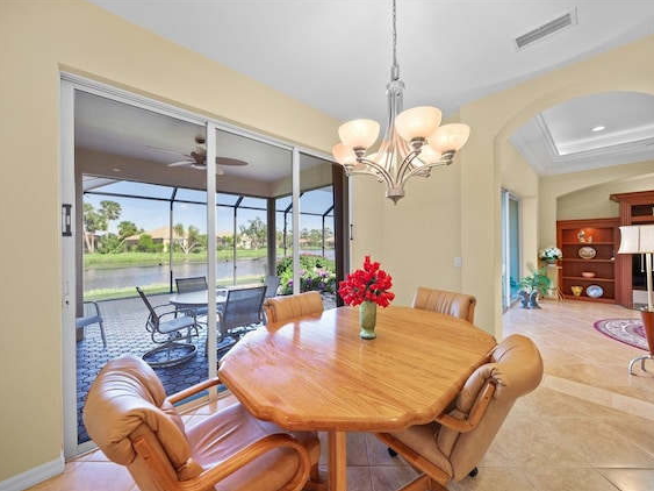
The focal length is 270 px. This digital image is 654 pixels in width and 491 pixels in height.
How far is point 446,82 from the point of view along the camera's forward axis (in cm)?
265

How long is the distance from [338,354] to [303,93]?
103 inches

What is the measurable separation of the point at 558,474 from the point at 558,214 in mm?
6425

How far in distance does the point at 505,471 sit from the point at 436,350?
943mm

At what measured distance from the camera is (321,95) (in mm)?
2929

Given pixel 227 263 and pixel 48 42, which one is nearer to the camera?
pixel 48 42

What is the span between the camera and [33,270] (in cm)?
161

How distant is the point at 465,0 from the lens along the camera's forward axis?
5.80ft

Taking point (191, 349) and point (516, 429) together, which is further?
point (191, 349)

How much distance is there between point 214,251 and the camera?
2478 mm

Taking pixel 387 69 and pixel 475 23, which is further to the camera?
pixel 387 69

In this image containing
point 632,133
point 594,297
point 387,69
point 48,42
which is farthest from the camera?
point 594,297

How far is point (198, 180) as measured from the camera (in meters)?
2.46

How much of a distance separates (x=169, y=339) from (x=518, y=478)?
294 cm

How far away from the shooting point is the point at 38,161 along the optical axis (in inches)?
64.0

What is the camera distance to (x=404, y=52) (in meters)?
2.25

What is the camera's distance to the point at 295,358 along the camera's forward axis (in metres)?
1.38

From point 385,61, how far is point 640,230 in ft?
9.68

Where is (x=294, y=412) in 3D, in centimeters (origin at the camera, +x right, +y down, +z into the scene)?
(-11, 58, 95)

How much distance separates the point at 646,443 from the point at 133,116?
4340 millimetres

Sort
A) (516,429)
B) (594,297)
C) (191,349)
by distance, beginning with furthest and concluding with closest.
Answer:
(594,297)
(191,349)
(516,429)

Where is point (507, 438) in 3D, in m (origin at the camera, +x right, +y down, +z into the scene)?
(1.27, 1.35, 1.92)

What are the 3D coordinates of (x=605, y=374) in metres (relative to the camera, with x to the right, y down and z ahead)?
(2.82, 1.30, 2.75)
